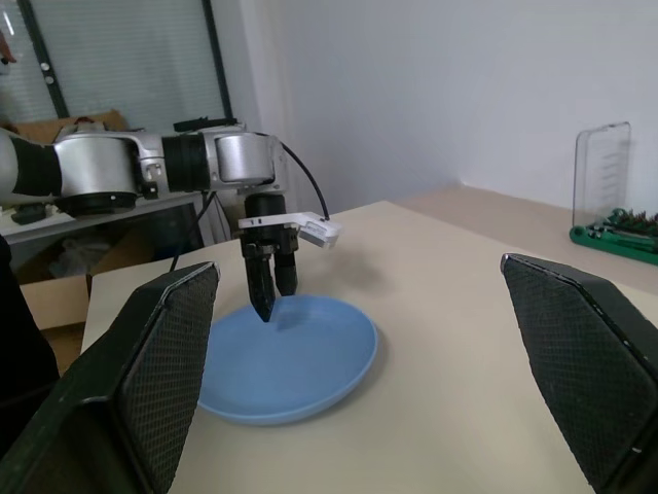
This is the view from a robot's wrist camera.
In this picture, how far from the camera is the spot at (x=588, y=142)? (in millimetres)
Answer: 593
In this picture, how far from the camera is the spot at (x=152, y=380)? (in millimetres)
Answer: 64
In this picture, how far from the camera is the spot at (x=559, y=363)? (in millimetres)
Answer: 77
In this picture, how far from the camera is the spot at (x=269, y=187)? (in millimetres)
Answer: 436
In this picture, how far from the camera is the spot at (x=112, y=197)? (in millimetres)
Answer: 382
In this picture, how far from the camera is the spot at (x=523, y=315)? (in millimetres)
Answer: 91
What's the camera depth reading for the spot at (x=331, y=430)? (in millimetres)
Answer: 320
